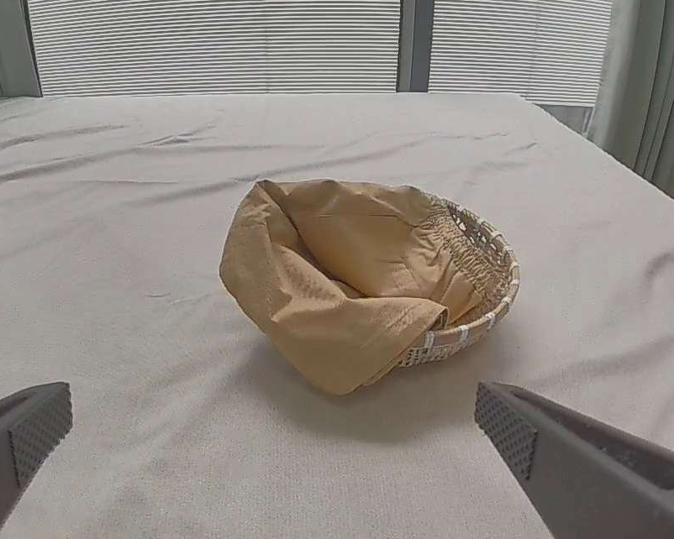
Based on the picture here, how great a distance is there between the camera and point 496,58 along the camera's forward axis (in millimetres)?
1320

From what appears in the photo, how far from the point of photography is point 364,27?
1.33 meters

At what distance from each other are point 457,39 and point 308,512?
1.39m

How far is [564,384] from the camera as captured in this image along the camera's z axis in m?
0.42

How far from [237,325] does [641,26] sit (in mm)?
1572

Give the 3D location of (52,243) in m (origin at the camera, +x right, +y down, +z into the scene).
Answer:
(-0.421, -0.024, 0.568)

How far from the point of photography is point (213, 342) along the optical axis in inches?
17.76

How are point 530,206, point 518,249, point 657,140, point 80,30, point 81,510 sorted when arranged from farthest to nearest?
point 657,140, point 80,30, point 530,206, point 518,249, point 81,510

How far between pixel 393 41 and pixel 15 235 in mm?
1301

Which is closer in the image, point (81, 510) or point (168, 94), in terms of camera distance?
point (81, 510)

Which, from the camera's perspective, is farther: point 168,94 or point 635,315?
point 168,94

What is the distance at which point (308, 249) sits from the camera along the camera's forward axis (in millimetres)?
483

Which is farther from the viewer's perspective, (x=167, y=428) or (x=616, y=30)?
(x=616, y=30)

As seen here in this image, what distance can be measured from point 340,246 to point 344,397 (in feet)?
0.52

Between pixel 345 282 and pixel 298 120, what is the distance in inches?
27.39

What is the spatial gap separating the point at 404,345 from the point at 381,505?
0.411 ft

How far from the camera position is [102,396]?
38.4 cm

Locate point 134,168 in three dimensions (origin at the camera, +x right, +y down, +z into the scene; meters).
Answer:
(-0.394, -0.188, 0.776)

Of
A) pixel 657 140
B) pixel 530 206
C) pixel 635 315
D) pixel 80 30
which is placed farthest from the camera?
pixel 657 140

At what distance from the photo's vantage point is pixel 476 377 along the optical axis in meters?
0.43

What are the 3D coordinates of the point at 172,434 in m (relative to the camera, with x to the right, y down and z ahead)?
(-0.138, 0.149, 0.363)

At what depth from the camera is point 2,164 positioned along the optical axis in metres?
0.75

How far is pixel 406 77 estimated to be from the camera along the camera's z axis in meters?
1.36
